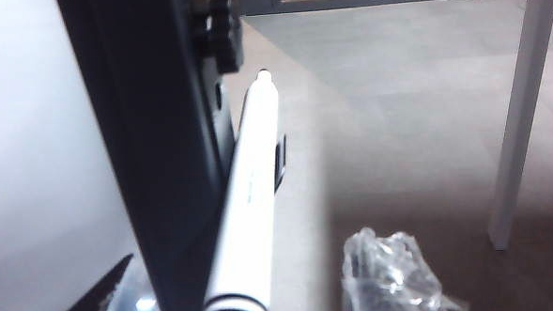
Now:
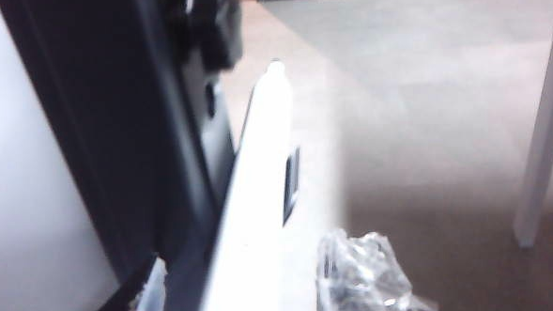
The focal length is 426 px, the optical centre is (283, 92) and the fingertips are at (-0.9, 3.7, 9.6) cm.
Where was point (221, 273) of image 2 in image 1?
[231, 230]
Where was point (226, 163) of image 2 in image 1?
[229, 148]
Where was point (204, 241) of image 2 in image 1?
[217, 203]
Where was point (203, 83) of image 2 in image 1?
[214, 83]
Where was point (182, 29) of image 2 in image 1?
[203, 42]
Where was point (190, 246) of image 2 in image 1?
[206, 208]
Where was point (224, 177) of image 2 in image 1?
[228, 159]
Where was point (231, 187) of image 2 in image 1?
[233, 167]
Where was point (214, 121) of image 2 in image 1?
[221, 113]
